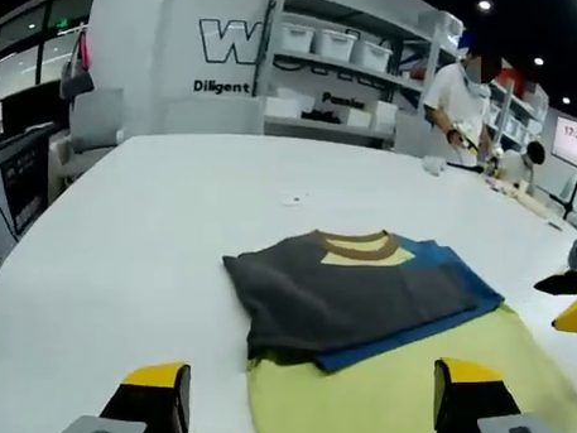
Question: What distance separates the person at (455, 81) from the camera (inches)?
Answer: 46.1 inches

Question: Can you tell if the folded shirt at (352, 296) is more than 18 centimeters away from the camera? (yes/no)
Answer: yes

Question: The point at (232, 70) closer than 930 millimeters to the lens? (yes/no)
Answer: no

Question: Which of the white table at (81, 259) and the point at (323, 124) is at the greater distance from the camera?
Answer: the point at (323, 124)

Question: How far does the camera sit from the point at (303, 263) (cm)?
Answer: 31.1 centimeters

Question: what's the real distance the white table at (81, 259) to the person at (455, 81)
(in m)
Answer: 1.719 meters

